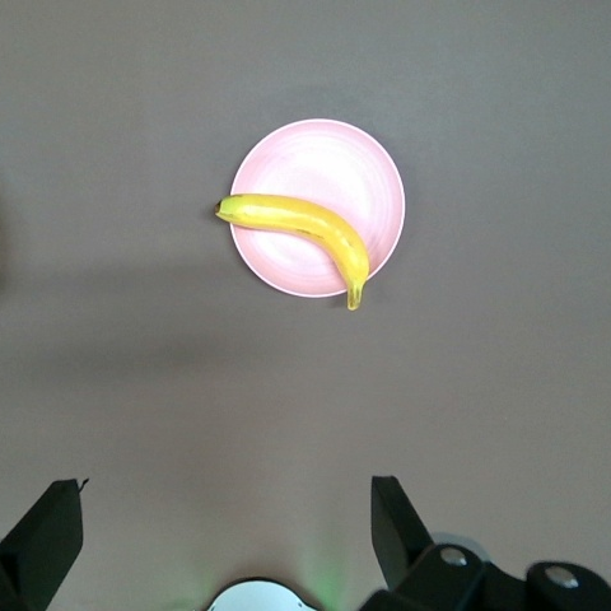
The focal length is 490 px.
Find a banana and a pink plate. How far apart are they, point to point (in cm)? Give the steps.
Banana: pixel (257, 210), depth: about 52.6 cm
Pink plate: pixel (325, 162), depth: about 56.1 cm
Offset across the image: about 9.9 cm
Depth offset = 56.1 - 52.6 = 3.5 cm
Straight-line distance = sqrt(offset across the image^2 + depth offset^2) = sqrt(9.9^2 + 3.5^2) = 10.5 cm
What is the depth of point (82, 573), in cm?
69.8
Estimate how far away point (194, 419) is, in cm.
64.1
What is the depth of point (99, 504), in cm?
67.2
